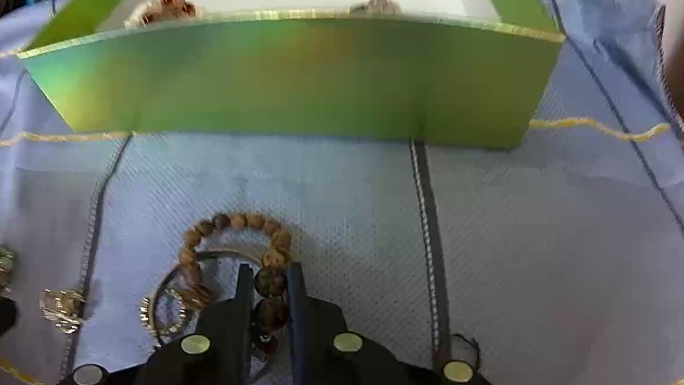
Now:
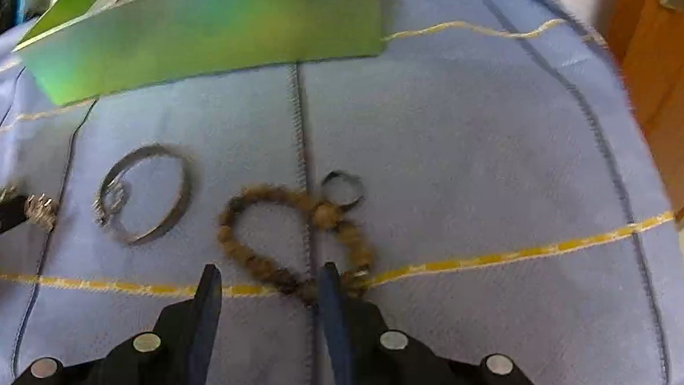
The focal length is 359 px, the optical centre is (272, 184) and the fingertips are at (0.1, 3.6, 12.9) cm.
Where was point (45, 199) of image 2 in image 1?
[67, 289]
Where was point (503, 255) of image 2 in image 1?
out of view
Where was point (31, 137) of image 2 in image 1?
[38, 173]
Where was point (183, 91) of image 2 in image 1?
[257, 156]
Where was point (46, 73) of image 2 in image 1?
[60, 90]
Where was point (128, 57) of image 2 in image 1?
[175, 92]
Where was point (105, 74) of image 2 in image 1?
[141, 106]
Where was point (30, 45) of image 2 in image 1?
[39, 55]
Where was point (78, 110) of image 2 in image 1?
[103, 147]
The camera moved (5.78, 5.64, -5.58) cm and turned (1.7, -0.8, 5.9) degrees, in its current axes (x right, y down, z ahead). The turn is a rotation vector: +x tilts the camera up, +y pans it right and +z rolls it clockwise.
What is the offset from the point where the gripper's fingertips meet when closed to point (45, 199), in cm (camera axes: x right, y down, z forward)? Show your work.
Same point in image 1: (67, 289)
Lens distortion: too large to triangulate
Depth ≈ 20.7 cm
Right of the camera ≈ -15.3 cm
Down from the camera ≈ 1.0 cm
Offset = (right, down, depth) − fingertips = (-15.3, 1.0, 20.7) − (0.1, 3.6, 12.9) = (-15.4, -2.6, 7.8) cm
Between the fingers? no
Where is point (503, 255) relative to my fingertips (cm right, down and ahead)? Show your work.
Same point in image 1: out of view, so can't triangulate
Depth ≈ 12.3 cm
Right of the camera ≈ 9.5 cm
Down from the camera ≈ 2.9 cm
Offset = (right, down, depth) − fingertips = (9.5, 2.9, 12.3) − (0.1, 3.6, 12.9) = (9.4, -0.7, -0.6) cm
Between the fingers? no
